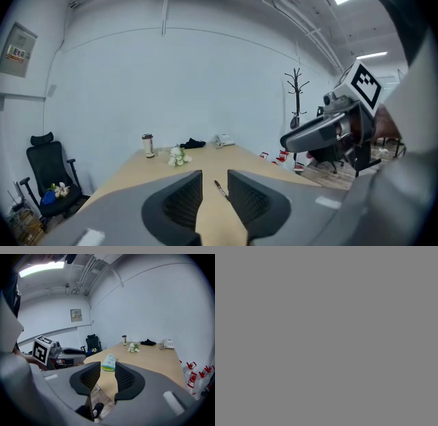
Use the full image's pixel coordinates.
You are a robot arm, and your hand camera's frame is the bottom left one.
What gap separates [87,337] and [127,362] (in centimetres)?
220.9

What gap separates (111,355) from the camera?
1.694 feet

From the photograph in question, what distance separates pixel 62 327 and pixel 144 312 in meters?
2.61

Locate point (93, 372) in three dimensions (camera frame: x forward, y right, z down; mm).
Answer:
(77, -24, 61)

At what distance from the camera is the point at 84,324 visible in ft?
7.21

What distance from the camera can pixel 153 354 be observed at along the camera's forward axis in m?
0.45

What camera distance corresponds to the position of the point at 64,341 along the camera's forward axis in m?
1.73

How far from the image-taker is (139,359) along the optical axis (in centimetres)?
44.7

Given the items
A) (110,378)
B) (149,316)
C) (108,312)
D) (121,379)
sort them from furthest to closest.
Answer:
(108,312)
(149,316)
(110,378)
(121,379)

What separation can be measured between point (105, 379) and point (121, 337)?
108.3 cm

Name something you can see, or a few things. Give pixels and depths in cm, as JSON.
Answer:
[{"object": "pouch", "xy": [109, 361], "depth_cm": 45.0}]

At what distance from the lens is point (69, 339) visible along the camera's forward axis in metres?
1.85

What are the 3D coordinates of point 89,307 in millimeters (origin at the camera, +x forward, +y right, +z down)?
(2290, -943, -1610)

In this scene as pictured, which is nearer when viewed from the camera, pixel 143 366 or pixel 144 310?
pixel 143 366

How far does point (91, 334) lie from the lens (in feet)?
8.01

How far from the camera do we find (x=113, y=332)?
1468mm

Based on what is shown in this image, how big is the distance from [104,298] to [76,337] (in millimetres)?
1919

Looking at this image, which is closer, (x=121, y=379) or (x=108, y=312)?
(x=121, y=379)
